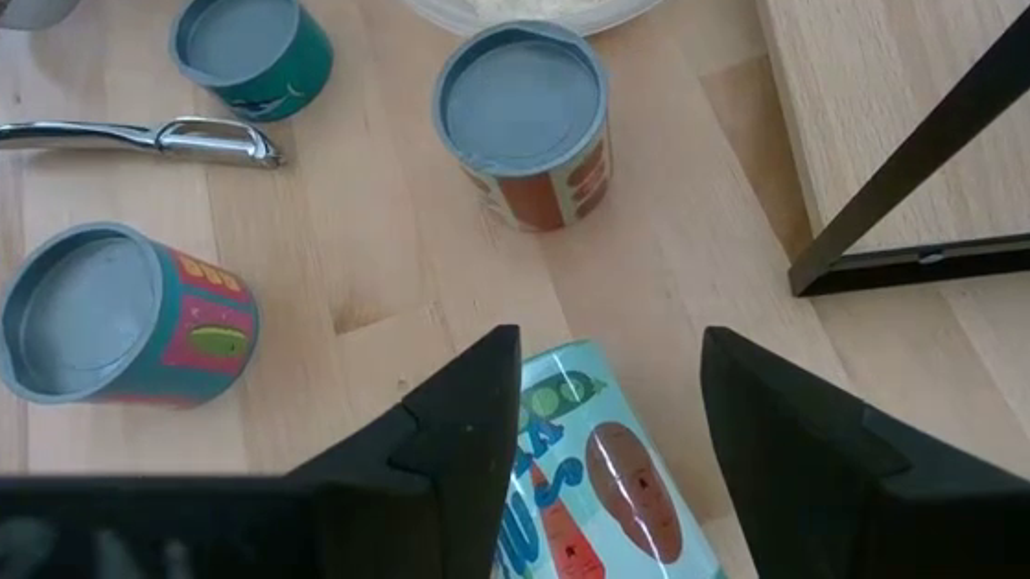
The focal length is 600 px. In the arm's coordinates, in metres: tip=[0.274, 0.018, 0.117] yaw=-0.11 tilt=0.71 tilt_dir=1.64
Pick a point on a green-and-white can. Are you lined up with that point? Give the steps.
Green-and-white can: at (581, 471)
Going straight down, the gripper lands at: (639, 408)
Error right in the image ≈ -0.015 m
Error up in the image ≈ -0.022 m
Image right, in the arm's axes = (cos(yaw), sin(yaw)) = (cos(-0.11), sin(-0.11)) = (0.994, -0.110)
Image up, in the arm's axes = (-sin(yaw), cos(yaw)) = (0.110, 0.994)
Move = error right * image right + error up * image up = -0.015 * (0.994, -0.110) + (-0.022) * (0.110, 0.994) = (-0.017, -0.020) m
Target = tip + move = (0.274, 0.018) + (-0.017, -0.020) = (0.257, -0.002) m
Distance to move = sqrt((-0.017)^2 + (-0.020)^2) = 0.026 m
Lined up (within 0.02 m)? 0.026 >= 0.02, so no
